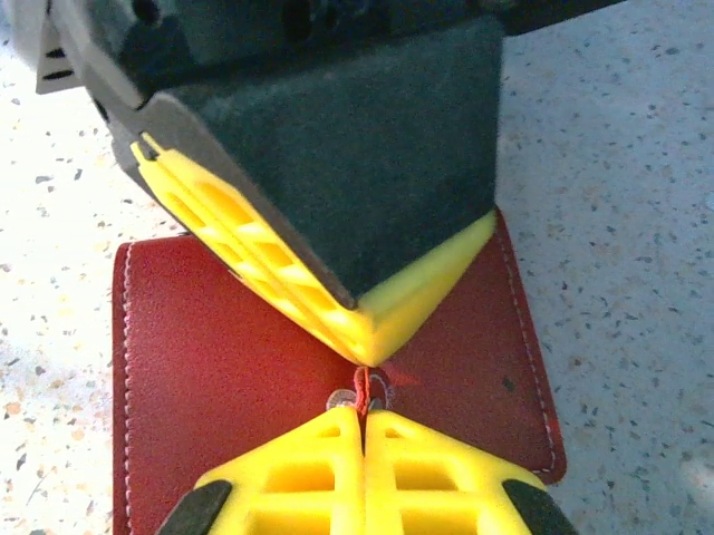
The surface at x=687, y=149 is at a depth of 6.0 inches.
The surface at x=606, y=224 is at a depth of 5.6 inches.
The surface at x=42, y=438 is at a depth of 4.4 inches.
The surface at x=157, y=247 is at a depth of 5.0 inches.
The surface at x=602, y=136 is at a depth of 6.0 inches.
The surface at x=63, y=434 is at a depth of 4.5 inches.
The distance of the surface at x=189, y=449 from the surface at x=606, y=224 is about 5.6 inches.
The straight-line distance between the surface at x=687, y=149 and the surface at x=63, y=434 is 8.5 inches.
